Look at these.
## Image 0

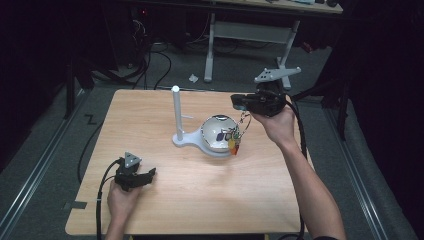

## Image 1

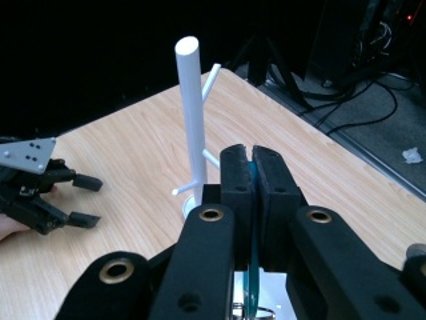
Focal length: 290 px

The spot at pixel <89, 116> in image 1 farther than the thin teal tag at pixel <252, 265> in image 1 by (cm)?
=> It's 138.5 cm farther away.
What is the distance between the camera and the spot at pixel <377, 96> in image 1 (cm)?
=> Roughly 160.9 cm.
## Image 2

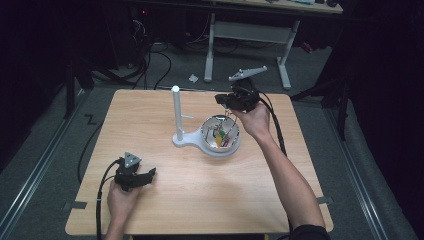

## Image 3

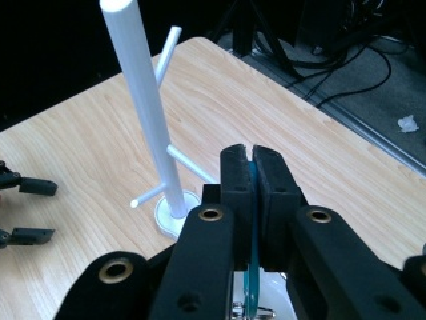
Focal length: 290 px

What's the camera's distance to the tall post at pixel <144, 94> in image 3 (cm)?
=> Around 19.2 cm.
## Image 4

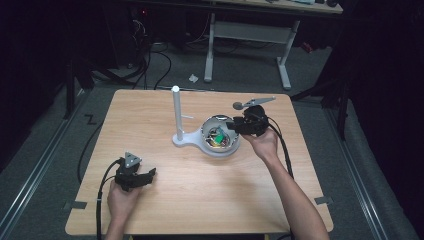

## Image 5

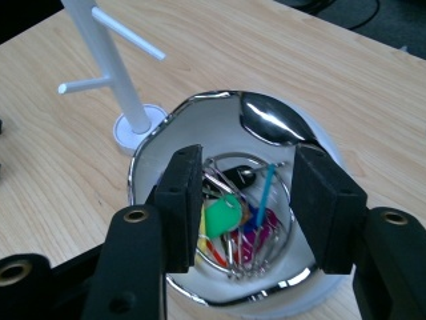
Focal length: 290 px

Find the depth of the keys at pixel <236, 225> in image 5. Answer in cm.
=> 19.6 cm or so.
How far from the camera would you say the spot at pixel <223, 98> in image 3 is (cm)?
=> Somewhere near 47.8 cm.
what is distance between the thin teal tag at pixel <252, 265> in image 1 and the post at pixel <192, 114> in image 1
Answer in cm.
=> Straight line: 21.0 cm.
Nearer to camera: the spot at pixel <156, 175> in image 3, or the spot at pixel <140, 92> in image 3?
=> Going with the spot at pixel <140, 92> in image 3.
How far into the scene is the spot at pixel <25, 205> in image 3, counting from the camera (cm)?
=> Maybe 38.0 cm.
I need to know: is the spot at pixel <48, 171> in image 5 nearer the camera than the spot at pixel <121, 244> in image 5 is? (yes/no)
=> no
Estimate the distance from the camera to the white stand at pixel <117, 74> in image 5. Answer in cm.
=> Maybe 23.4 cm.
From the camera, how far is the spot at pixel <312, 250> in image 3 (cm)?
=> About 6.2 cm from the camera.
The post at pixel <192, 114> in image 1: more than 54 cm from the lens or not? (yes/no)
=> no
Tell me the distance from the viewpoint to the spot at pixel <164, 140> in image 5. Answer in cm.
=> Maybe 20.2 cm.
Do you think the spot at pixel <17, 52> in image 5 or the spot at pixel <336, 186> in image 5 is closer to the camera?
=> Looks like the spot at pixel <336, 186> in image 5.
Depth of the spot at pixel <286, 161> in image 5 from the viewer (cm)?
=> I'd estimate 22.0 cm.
